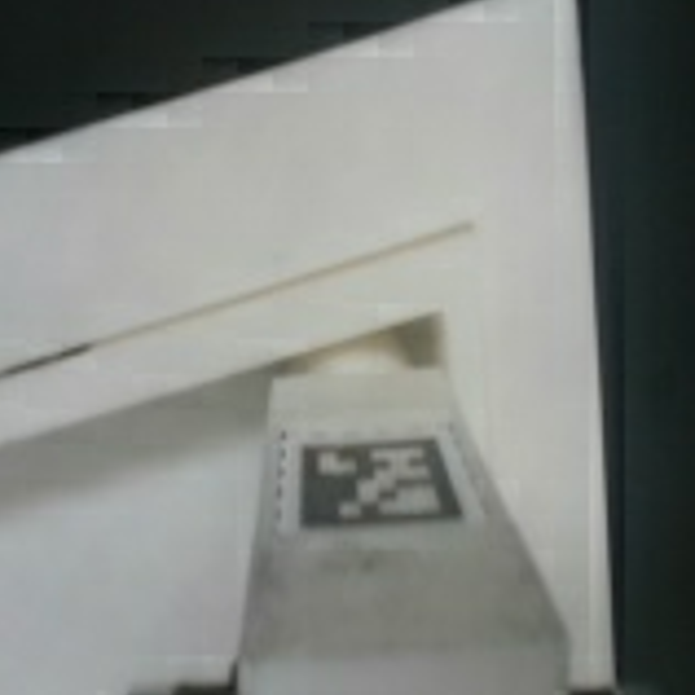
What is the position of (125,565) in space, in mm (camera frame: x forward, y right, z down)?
(155, -50, 27)

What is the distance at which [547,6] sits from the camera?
11.7cm

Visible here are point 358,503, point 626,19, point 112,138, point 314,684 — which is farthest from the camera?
point 626,19

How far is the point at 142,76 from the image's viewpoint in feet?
0.473

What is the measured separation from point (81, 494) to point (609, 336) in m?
0.118

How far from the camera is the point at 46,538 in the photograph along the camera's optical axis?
6.04 inches

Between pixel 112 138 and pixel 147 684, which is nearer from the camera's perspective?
pixel 112 138

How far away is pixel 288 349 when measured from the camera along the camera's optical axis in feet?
0.409

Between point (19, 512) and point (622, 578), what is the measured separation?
137 millimetres

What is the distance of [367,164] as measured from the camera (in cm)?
12.0

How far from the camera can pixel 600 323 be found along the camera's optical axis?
15.5cm

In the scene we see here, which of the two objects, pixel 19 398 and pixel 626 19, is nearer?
pixel 19 398

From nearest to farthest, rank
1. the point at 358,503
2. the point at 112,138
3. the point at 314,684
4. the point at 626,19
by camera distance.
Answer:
the point at 314,684, the point at 358,503, the point at 112,138, the point at 626,19

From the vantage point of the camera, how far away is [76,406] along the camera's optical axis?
12.4 centimetres

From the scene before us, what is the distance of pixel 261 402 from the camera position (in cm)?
15.1

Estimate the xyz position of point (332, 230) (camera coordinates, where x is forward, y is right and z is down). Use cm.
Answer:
(12.1, -0.3, -1.1)

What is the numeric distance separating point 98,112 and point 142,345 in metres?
0.038

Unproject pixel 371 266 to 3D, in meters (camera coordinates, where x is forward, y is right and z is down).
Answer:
(0.123, 0.004, -0.008)

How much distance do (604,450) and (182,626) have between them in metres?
0.099

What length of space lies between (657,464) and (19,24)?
148 millimetres

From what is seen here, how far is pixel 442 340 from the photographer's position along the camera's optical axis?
0.126 meters

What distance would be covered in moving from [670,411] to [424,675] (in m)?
0.117
